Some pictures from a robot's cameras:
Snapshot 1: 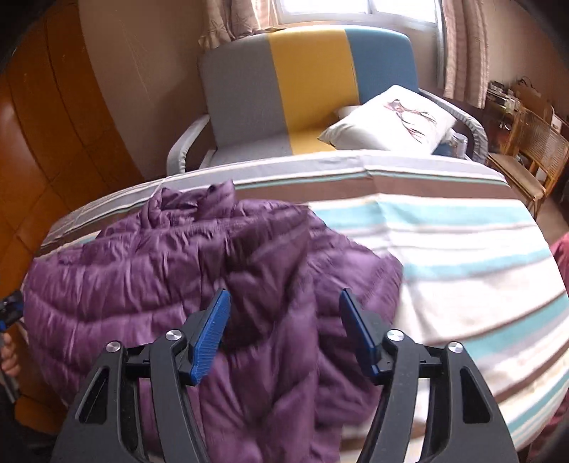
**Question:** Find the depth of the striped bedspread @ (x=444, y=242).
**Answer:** 23.3 centimetres, roughly.

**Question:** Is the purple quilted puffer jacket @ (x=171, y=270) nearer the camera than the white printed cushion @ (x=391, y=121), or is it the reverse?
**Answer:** Closer: the purple quilted puffer jacket

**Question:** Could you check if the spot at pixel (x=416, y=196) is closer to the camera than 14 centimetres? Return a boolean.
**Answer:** false

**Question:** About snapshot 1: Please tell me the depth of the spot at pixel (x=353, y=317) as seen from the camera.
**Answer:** Around 8.9 centimetres.

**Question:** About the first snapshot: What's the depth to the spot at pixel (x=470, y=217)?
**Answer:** The camera is 24.8 centimetres from the spot at pixel (x=470, y=217).

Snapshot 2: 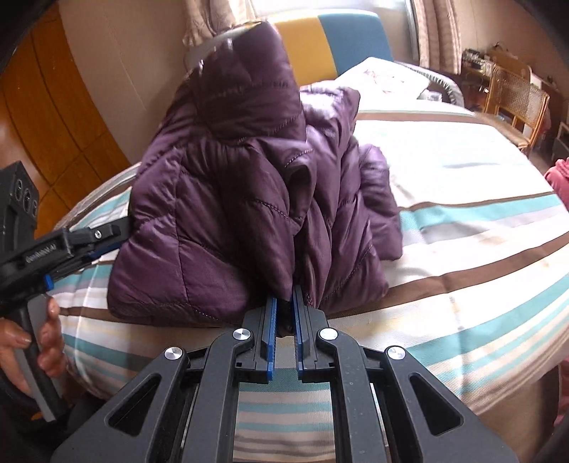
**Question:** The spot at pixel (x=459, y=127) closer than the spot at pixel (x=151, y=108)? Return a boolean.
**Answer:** true

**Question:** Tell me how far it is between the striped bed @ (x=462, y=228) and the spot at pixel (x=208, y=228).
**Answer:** My estimate is 22.8 centimetres.

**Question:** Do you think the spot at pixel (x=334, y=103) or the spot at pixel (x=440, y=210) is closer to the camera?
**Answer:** The spot at pixel (x=334, y=103) is closest.

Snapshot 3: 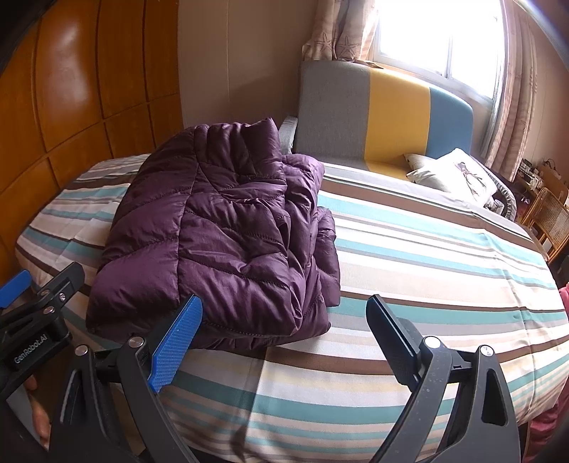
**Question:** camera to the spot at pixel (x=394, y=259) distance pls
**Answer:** 28.0 centimetres or so.

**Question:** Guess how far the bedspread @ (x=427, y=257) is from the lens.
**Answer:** Roughly 28.1 centimetres from the viewpoint.

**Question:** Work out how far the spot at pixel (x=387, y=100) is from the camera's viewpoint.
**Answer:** I'd estimate 82.4 centimetres.

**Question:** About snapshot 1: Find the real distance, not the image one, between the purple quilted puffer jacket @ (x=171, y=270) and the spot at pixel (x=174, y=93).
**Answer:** Estimated: 141.2 centimetres.

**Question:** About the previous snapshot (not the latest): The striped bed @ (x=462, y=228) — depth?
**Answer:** Maybe 16.9 centimetres.

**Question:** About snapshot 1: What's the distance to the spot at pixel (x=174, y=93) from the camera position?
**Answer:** It's about 103.8 centimetres away.

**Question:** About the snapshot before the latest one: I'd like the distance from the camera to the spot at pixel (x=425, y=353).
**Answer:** Estimated at 12.1 centimetres.

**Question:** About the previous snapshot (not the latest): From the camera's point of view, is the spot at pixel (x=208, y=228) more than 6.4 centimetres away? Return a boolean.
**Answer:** true

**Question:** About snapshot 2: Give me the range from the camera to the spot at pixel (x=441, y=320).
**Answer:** Around 13.0 centimetres.

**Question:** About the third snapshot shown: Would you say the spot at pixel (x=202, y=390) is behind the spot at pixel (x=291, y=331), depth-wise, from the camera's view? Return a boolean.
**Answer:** true

